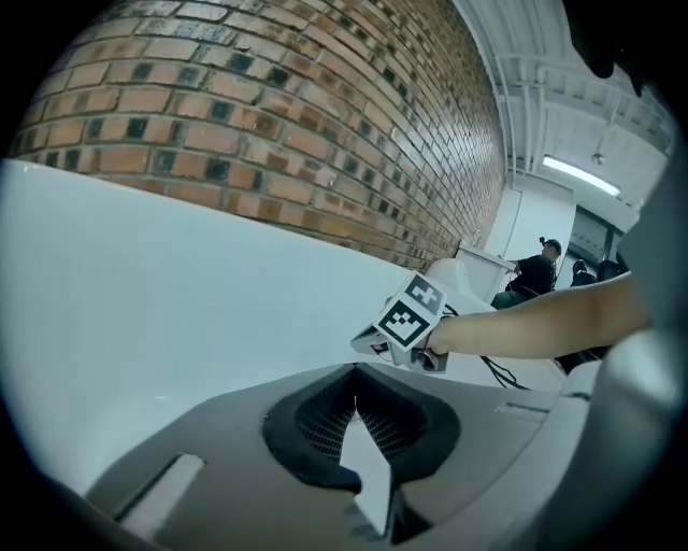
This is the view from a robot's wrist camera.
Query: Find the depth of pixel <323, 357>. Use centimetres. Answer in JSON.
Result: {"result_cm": 49.9}
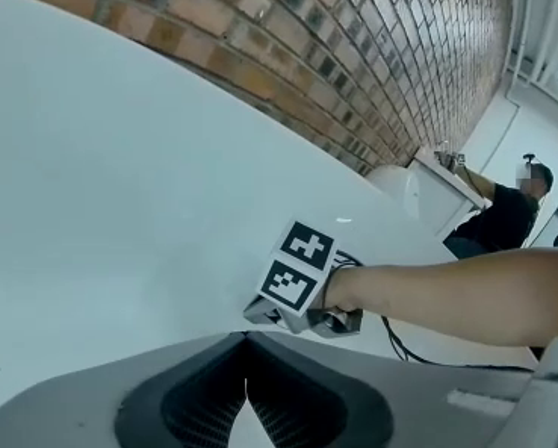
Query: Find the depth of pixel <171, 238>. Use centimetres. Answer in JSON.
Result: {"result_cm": 42.3}
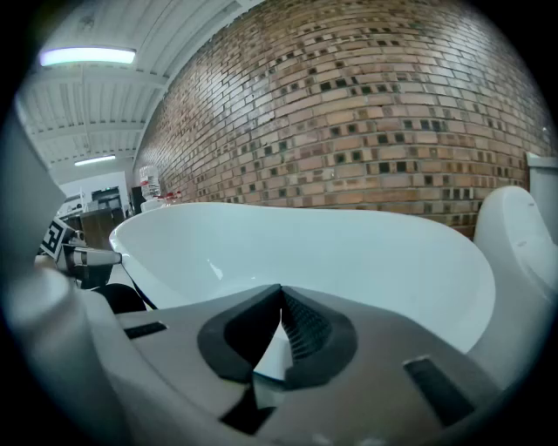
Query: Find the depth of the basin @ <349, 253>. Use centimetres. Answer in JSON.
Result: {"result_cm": 50.8}
